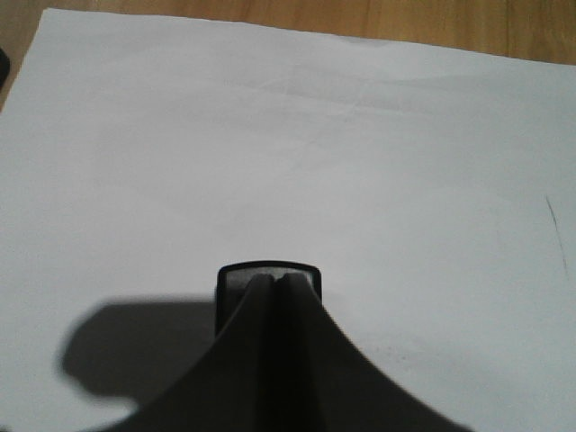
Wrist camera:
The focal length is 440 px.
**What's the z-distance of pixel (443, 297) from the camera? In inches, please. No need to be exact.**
I'd say 8in.

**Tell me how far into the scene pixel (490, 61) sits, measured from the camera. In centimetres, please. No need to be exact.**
Roughly 23cm.

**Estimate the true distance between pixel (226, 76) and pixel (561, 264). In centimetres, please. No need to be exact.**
That's roughly 18cm.

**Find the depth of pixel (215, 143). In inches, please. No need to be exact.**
Somewhere near 9in.

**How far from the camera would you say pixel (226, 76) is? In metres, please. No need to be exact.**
0.23m or so.

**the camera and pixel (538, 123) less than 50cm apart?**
yep

